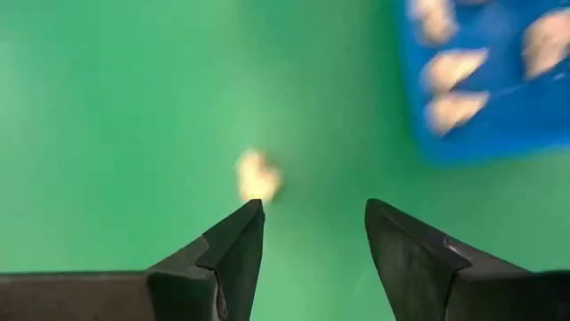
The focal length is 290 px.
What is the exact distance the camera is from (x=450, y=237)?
0.07 meters

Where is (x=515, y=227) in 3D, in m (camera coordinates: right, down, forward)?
(0.129, 0.037, 0.163)

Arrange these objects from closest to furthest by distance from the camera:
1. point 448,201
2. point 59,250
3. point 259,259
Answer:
point 259,259, point 448,201, point 59,250

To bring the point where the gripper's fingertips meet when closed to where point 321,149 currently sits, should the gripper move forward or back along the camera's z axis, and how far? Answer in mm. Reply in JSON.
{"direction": "forward", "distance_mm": 71}

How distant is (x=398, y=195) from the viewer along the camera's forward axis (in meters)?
0.17

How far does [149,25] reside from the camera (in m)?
0.20

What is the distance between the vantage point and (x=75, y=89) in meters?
0.21

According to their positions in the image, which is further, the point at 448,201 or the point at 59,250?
the point at 59,250

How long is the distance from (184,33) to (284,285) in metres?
0.18

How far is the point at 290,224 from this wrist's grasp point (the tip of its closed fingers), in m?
0.07

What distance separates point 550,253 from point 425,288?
0.486 feet

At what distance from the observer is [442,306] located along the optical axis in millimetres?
61

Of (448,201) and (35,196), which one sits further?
(35,196)

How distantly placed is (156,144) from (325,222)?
0.410 ft

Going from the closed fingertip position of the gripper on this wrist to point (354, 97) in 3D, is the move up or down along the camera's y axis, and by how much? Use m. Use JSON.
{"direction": "up", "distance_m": 0.060}

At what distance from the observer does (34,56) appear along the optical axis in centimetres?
21.5

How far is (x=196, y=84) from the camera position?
195mm

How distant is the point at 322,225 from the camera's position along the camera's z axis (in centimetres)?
17.8

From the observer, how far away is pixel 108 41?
0.681ft

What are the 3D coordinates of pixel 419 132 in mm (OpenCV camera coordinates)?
(78, -18, 172)

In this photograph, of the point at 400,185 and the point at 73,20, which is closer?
the point at 400,185

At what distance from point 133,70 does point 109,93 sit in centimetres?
2.3

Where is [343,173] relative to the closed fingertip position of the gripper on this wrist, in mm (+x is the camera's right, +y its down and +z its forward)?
(24, -13, 68)

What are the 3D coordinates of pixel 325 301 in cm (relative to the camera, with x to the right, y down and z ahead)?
(2.3, 8.4, 17.5)

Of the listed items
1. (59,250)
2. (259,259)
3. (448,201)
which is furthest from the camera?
(59,250)

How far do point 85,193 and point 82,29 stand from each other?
0.12 metres

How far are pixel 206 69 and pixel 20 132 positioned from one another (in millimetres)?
151
